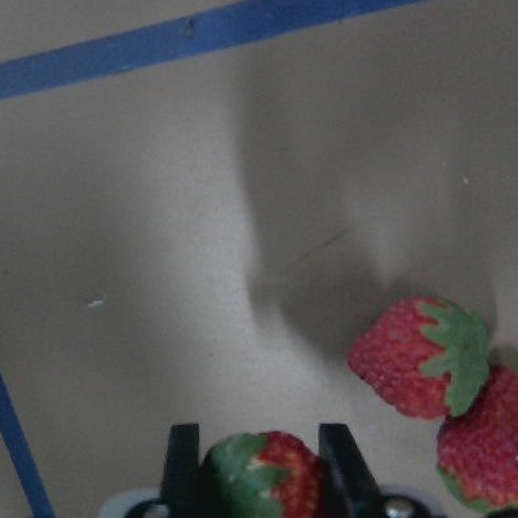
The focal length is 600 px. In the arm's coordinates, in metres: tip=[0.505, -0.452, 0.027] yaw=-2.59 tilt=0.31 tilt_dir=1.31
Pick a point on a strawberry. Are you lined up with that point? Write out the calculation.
Strawberry: pixel (423, 357)
Going straight down, the gripper lands at: (276, 394)
Offset right in the image ≈ 0.039 m
Offset up in the image ≈ 0.032 m
Image right, in the arm's axes = (cos(yaw), sin(yaw)) = (cos(-2.59), sin(-2.59)) = (-0.852, -0.524)
Image up, in the arm's axes = (-sin(yaw), cos(yaw)) = (0.524, -0.852)
Move = offset right × image right + offset up × image up = 0.039 × (-0.852, -0.524) + 0.032 × (0.524, -0.852) = (-0.016, -0.048) m
Goal = tip + move = (0.505, -0.452) + (-0.016, -0.048) = (0.489, -0.500) m
Distance to move = √((-0.016)² + (-0.048)²) = 0.051 m
Lined up (within 0.02 m)? 0.051 ≥ 0.02, so no
